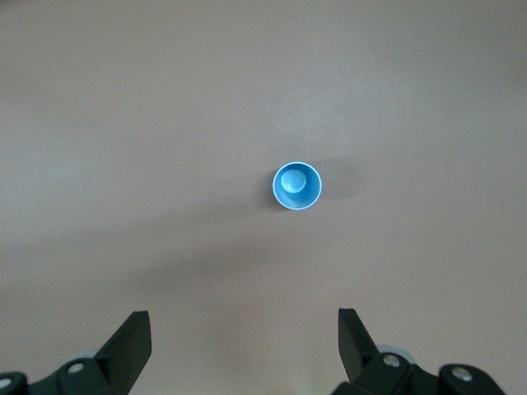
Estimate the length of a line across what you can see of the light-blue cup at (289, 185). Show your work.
Physical span ≈ 9.3 cm
Edges: (272, 185), (321, 185)
Span in pixels = 321 - 272 = 49 px
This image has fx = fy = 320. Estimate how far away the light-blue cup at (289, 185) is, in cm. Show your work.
Distance = focal length · physical span / span in pixels = 320 · 9.3 / 49 = 60.7 cm
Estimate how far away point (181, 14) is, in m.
0.58
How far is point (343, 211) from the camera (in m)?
0.63
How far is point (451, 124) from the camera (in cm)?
59.6
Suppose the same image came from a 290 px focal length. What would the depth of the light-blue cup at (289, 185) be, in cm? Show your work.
Distance = focal length · physical span / span in pixels = 290 · 9.3 / 49 = 55.0 cm
